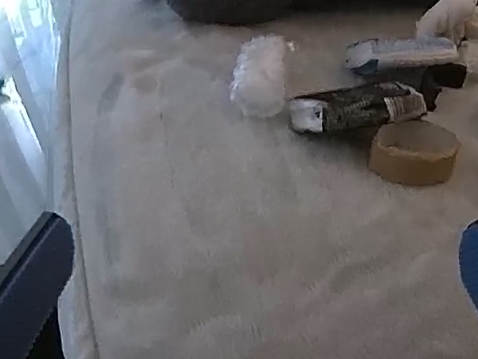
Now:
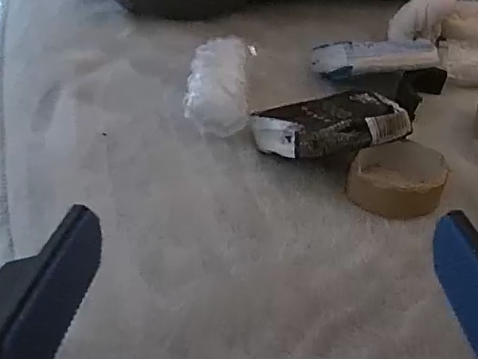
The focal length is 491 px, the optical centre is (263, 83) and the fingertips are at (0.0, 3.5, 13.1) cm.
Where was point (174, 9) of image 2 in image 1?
[222, 15]
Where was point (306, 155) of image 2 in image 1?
[332, 128]
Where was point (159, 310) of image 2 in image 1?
[200, 252]
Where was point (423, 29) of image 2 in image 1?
[446, 30]
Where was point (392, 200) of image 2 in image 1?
[406, 168]
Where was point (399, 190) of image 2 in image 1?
[411, 158]
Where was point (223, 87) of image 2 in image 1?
[264, 74]
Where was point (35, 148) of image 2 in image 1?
[99, 126]
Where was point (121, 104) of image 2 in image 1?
[175, 91]
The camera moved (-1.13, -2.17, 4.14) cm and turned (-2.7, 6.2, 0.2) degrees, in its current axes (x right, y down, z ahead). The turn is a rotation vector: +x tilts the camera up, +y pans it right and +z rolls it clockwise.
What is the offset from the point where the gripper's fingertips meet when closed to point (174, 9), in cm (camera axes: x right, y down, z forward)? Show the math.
Match in image 1: (222, 15)
Lens distortion: small
Without the rotation = (222, 15) rotated by (2.7, -6.2, -0.2) degrees = (167, -10)
Parallax in y = -10 - 9 = -19 px
Pixels from centre = -10 - 83 = -93 px
Depth = (focal length * move down - pixels from centre * move ahead) / parallax = (491 * (-2.17) - (-93) * 4.14) / (-19) = (-1065.47 - (-385.02)) / (-19) = -680.45 / (-19) = 35.8 cm
Right of the camera ≈ -6.6 cm
Down from the camera ≈ -5.5 cm
Offset = (right, down, depth) - fingertips = (-6.6, -5.5, 35.8) - (0.0, 3.5, 13.1) = (-6.6, -9.0, 22.7) cm
Would the fingertips close on that exact spot? no
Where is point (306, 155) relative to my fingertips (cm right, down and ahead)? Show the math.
Match in image 1: (332, 128)
Lens distortion: small
Without the rotation = (332, 128) rotated by (2.7, -6.2, -0.2) degrees = (278, 104)
Parallax in y = 104 - 155 = -51 px
Pixels from centre = 104 - 83 = 21 px
Depth = (focal length * move down - pixels from centre * move ahead) / parallax = (491 * (-2.17) - 21 * 4.14) / (-51) = (-1065.47 - 86.94) / (-51) = -1152.41 / (-51) = 22.6 cm
Right of the camera = (x - centre x) * depth / focal length = (306 - 263) * 22.6 / 491 = 2.0 cm
Down from the camera = (y - centre y) * depth / focal length = (155 - 83) * 22.6 / 491 = 3.3 cm
Offset = (right, down, depth) - fingertips = (2.0, 3.3, 22.6) - (0.0, 3.5, 13.1) = (2.0, -0.2, 9.5) cm
Would the fingertips close on that exact spot? no
